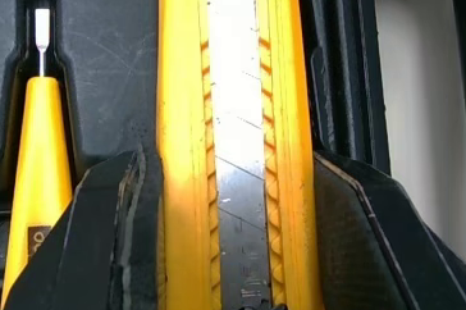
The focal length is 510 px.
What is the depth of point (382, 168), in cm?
10.3
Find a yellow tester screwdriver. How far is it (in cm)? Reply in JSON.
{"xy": [41, 199], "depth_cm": 10.2}
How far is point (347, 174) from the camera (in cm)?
8.6
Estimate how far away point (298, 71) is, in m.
0.10
